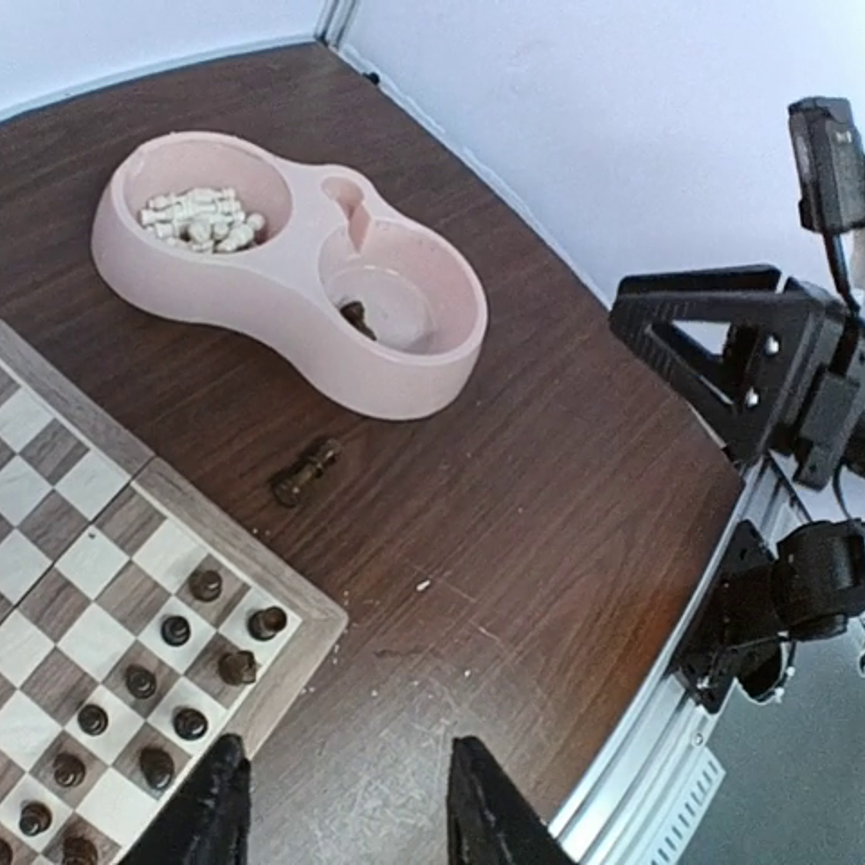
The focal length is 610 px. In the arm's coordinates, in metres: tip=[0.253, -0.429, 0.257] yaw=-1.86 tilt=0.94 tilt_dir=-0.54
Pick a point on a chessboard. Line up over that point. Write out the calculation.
Chessboard: pixel (13, 626)
Where the gripper would land: (205, 741)
Gap right in the picture: about -0.106 m
Gap up in the picture: about 0.046 m
Picture right, in the arm's axes = (cos(yaw), sin(yaw)) = (cos(-1.86), sin(-1.86)) = (-0.285, -0.958)
Picture up, in the arm's axes = (-sin(yaw), cos(yaw)) = (0.958, -0.285)
Move = gap right * picture right + gap up * picture up = -0.106 * (-0.285, -0.958) + 0.046 * (0.958, -0.285) = (0.074, 0.088) m
Target = tip + move = (0.253, -0.429) + (0.074, 0.088) = (0.327, -0.341) m
Distance to move = sqrt(0.074^2 + 0.088^2) = 0.115 m
Lined up before moving (within 0.02 m)? 0.115 >= 0.02, so no
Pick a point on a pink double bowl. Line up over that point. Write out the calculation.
Pink double bowl: pixel (337, 247)
Where the gripper would land: (205, 741)
Gap right in the picture: about 0.057 m
Gap up in the picture: about 0.335 m
Picture right, in the arm's axes = (cos(yaw), sin(yaw)) = (cos(-1.86), sin(-1.86)) = (-0.285, -0.958)
Picture up, in the arm's axes = (-sin(yaw), cos(yaw)) = (0.958, -0.285)
Move = gap right * picture right + gap up * picture up = 0.057 * (-0.285, -0.958) + 0.335 * (0.958, -0.285) = (0.305, -0.150) m
Target = tip + move = (0.253, -0.429) + (0.305, -0.150) = (0.558, -0.579) m
Distance to move = sqrt(0.305^2 + (-0.150)^2) = 0.340 m
Lined up before moving (within 0.02 m)? 0.340 >= 0.02, so no
